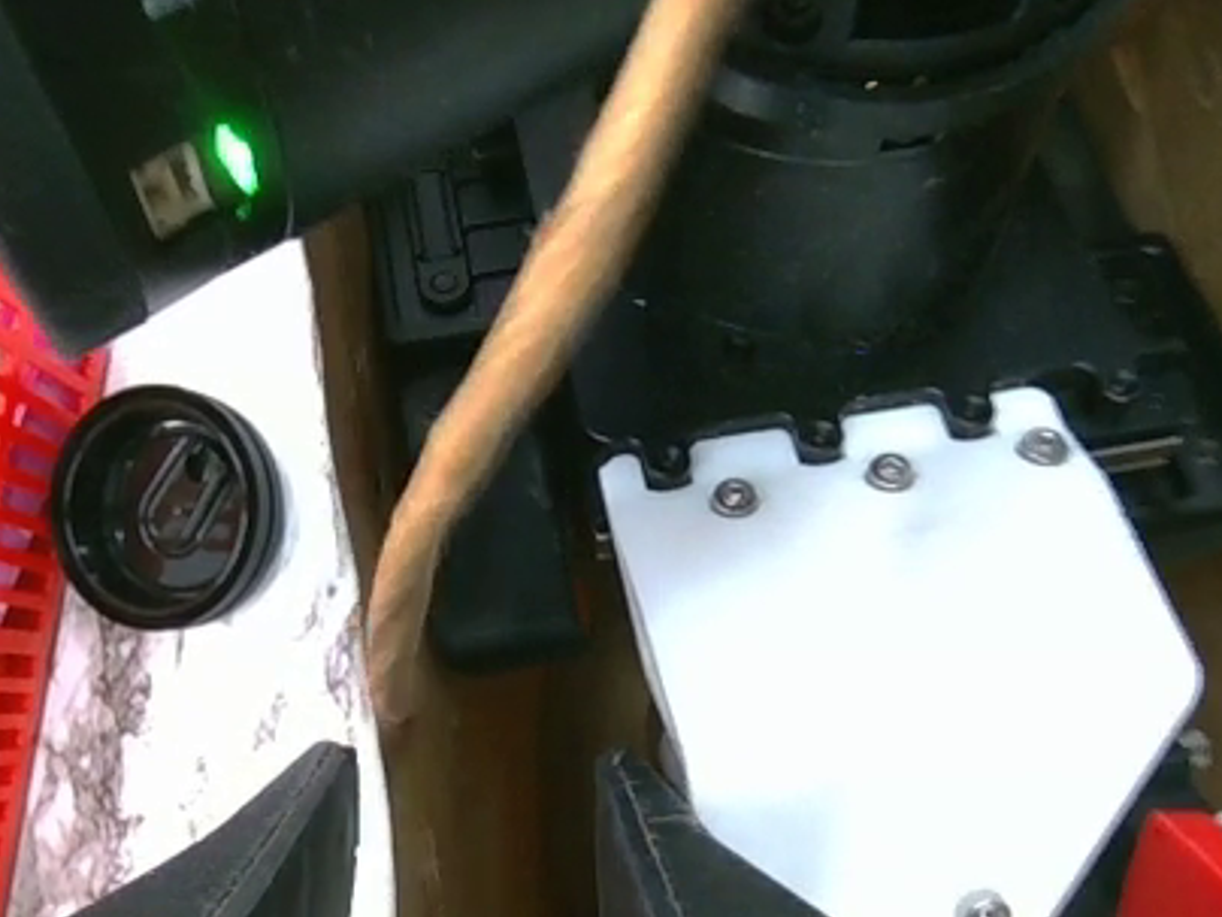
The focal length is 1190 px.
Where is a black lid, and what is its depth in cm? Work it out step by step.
Pixel: (170, 516)
Opposite edges: (167, 388), (167, 627)
Size in the image = 627 − 388 = 239 px
True size ≈ 8.9 cm
Depth = focal length × true size ÷ size in the image = 1190 × 8.9 ÷ 239 = 44.3 cm
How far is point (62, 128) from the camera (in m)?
0.077
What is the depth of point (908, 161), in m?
0.131
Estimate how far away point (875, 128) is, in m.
0.125
